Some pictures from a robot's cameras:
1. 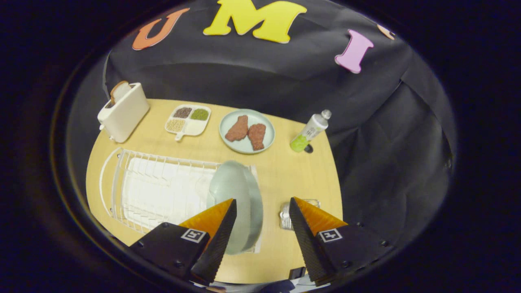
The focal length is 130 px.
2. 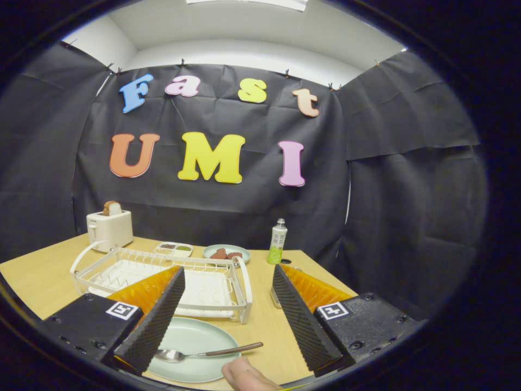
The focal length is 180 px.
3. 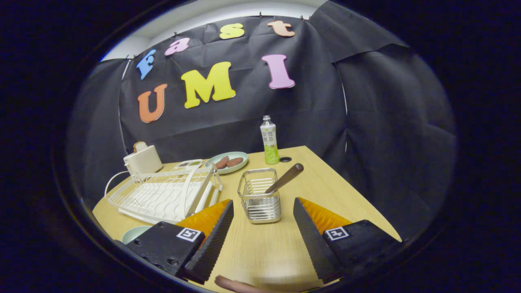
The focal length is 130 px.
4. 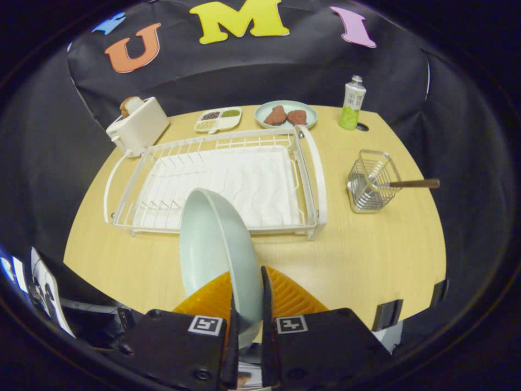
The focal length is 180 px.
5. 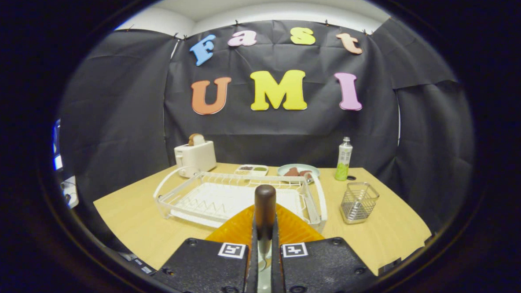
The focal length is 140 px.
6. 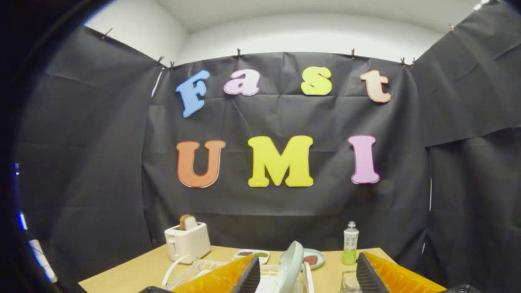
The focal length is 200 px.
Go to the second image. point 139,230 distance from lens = 77.2 cm
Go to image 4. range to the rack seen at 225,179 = 39.7 cm
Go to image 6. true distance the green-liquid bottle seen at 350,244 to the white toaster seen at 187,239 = 64.6 cm
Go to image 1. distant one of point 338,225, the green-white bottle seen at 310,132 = The green-white bottle seen at 310,132
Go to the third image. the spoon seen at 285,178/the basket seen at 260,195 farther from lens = The basket
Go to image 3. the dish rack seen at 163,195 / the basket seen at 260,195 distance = 37.0 cm
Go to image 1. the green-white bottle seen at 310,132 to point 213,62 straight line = 50.3 cm
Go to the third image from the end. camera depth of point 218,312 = 7.6 cm
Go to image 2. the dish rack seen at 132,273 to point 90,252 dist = 24.8 cm
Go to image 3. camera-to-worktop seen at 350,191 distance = 27.0 cm
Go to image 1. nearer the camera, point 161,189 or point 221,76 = Point 161,189
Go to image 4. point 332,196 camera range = 36.0 cm
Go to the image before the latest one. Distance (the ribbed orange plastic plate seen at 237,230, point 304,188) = 39.0 cm
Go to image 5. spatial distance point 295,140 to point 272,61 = 62.1 cm
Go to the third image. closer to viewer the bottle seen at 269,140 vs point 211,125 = The bottle seen at 269,140
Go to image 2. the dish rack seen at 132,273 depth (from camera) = 35.7 cm
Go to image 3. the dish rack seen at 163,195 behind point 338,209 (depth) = 9.5 cm
